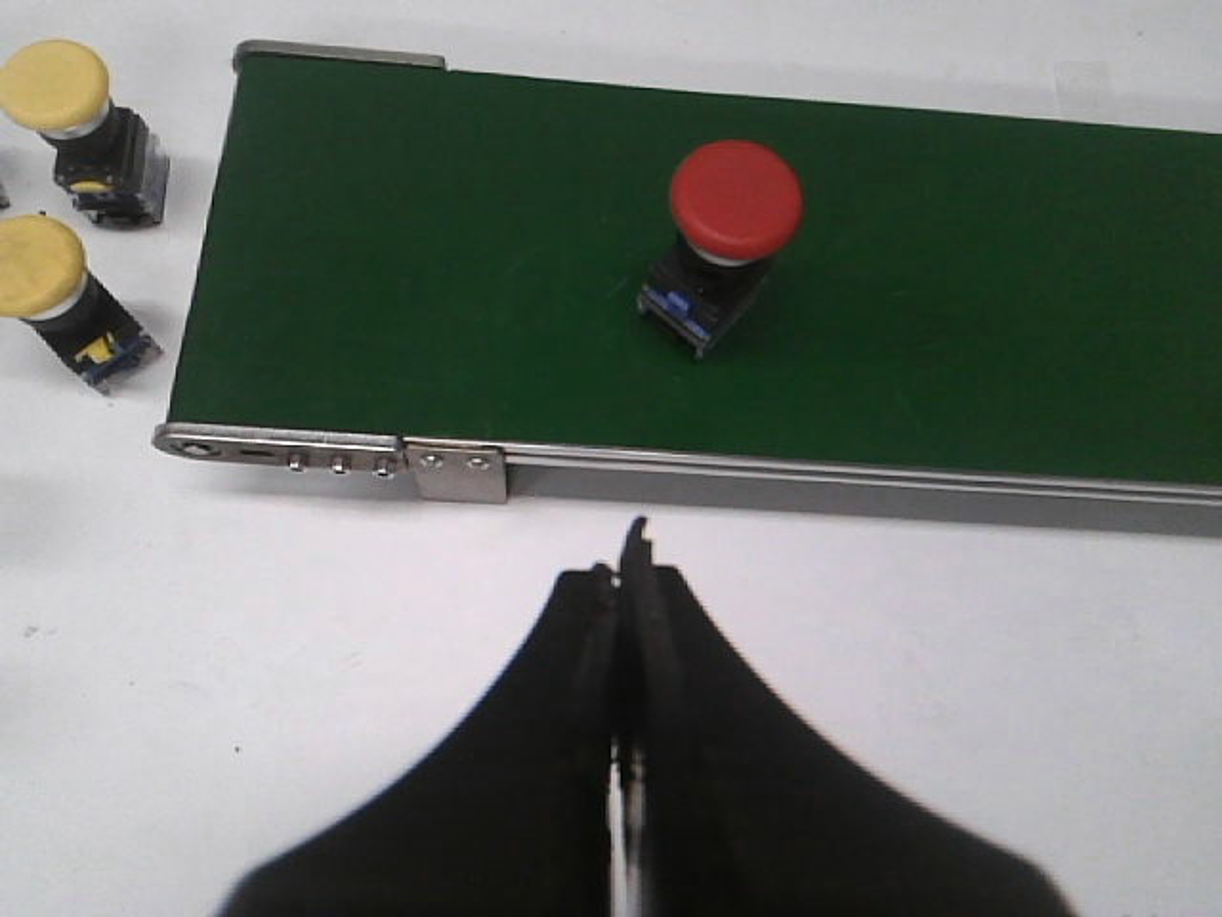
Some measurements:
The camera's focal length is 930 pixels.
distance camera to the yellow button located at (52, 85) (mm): 337
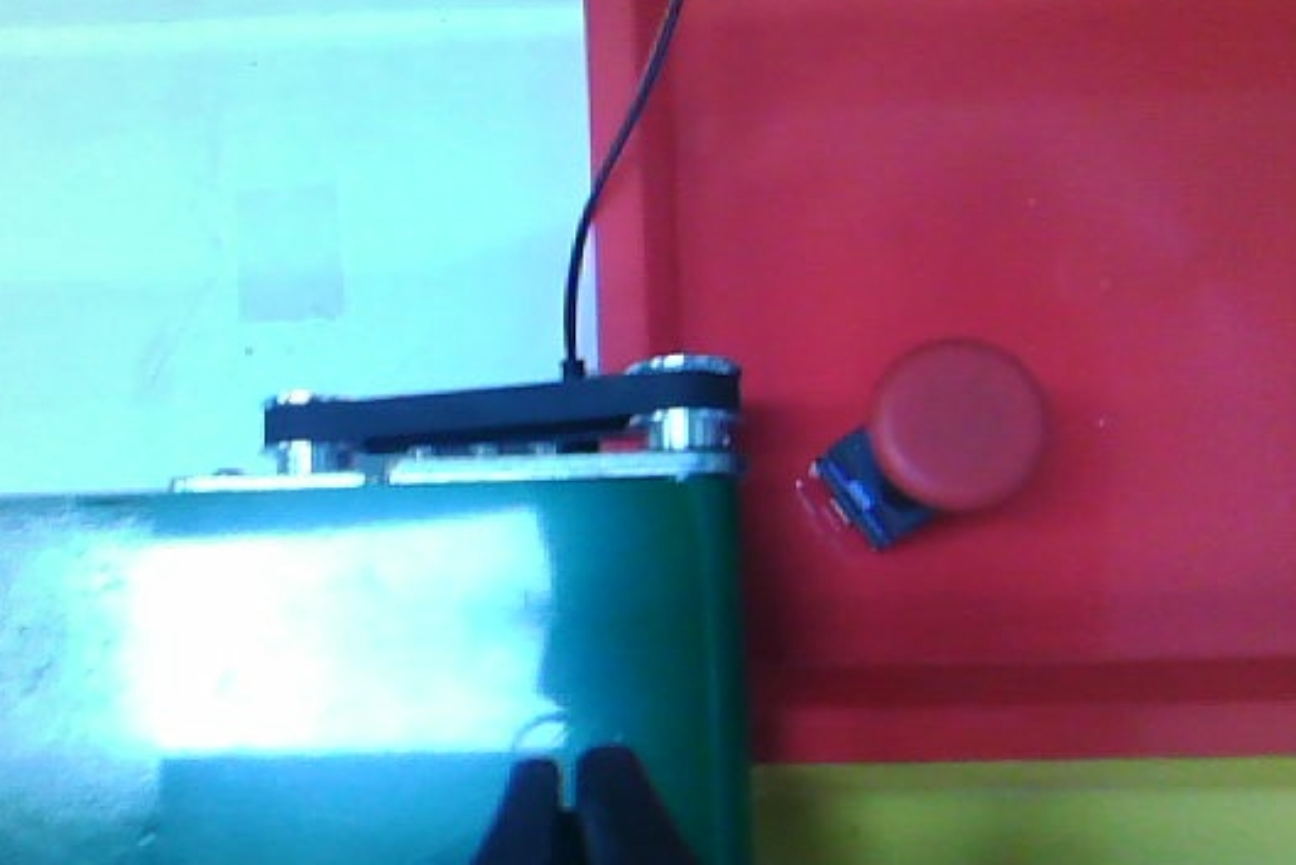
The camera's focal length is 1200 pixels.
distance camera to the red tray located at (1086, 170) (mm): 344
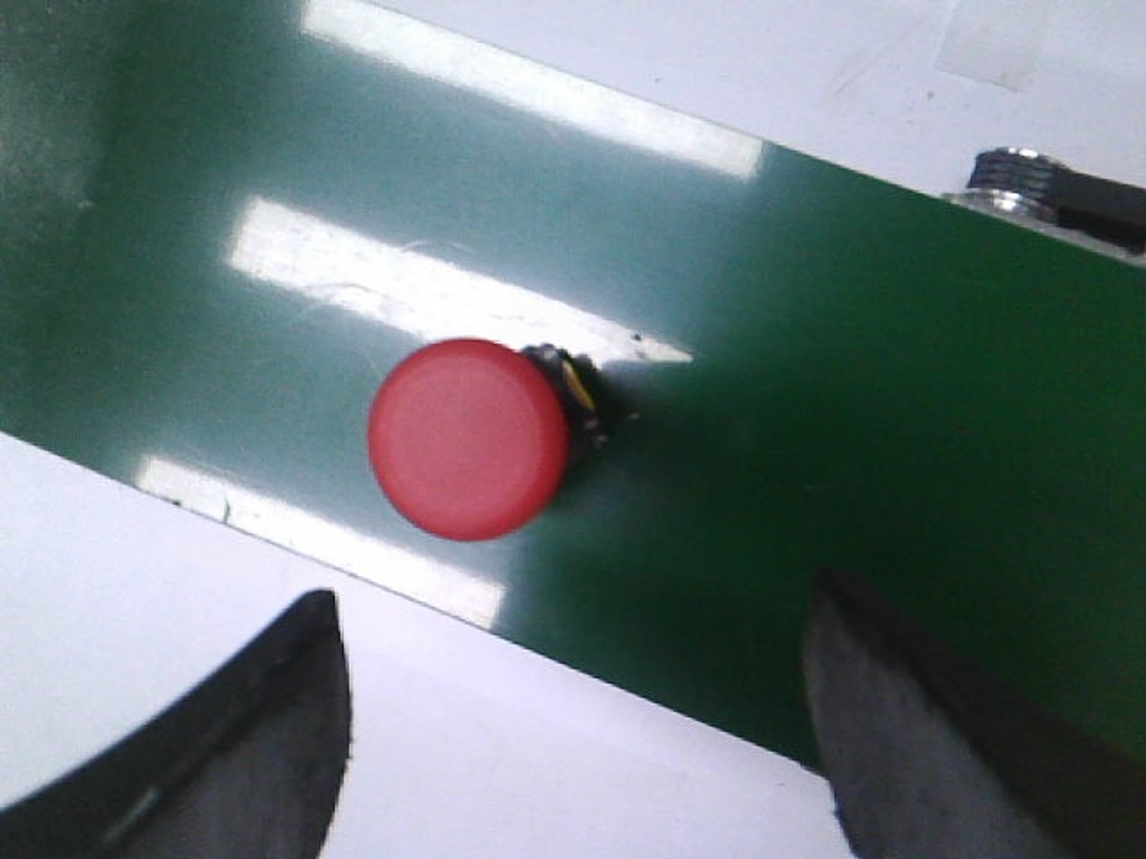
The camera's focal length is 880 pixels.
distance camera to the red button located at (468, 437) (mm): 158
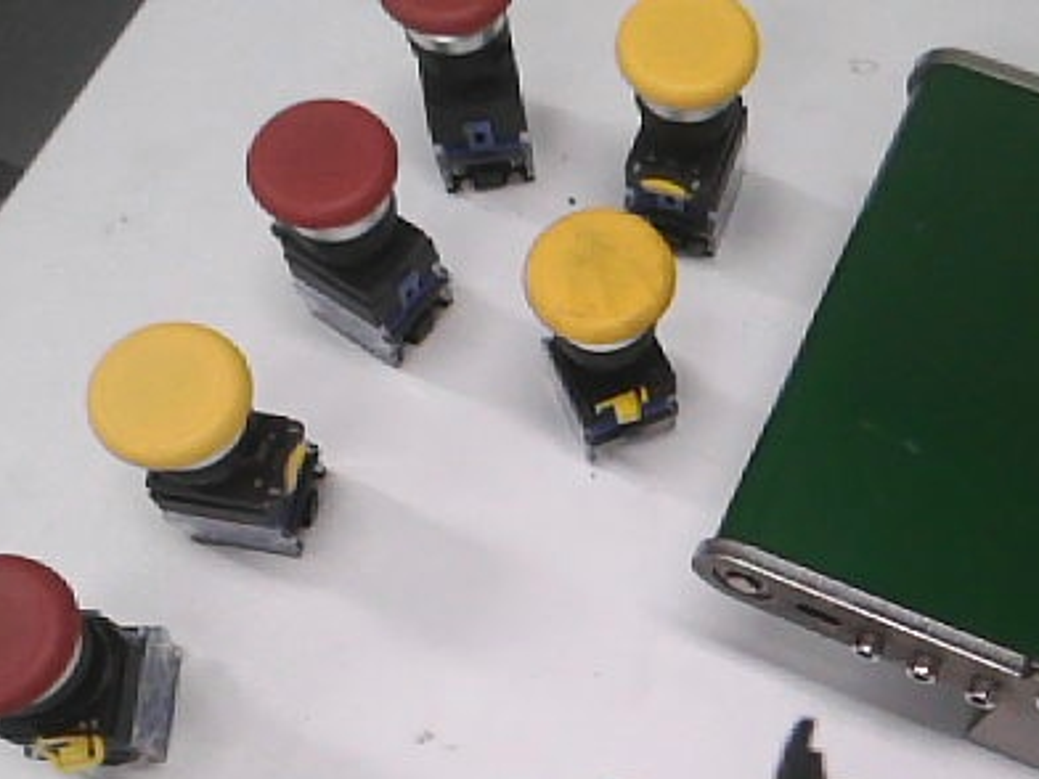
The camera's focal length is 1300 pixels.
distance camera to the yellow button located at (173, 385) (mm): 310
